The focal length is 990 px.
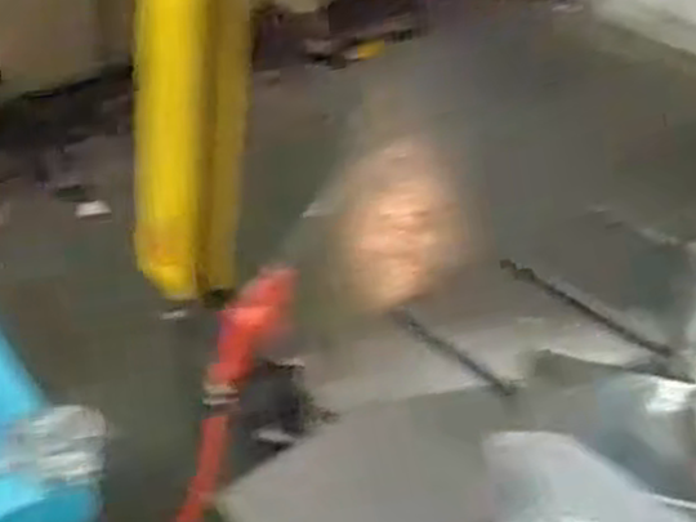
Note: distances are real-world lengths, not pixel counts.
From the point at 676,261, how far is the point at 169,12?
19.62 inches

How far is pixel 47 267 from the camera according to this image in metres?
2.46

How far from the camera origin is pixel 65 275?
2444mm

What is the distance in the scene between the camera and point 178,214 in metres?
0.85

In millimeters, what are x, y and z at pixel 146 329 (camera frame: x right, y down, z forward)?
(-502, 170, 2410)

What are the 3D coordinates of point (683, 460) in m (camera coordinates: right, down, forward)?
(0.245, 0.151, 0.870)

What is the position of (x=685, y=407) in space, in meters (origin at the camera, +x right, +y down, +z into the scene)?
(0.243, 0.109, 0.854)

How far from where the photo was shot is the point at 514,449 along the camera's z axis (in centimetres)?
68.7

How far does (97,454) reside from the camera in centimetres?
80.1

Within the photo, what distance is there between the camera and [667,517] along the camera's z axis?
69.1cm

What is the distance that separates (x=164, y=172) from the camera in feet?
2.75

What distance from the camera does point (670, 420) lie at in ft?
2.85

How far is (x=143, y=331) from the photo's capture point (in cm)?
241.7
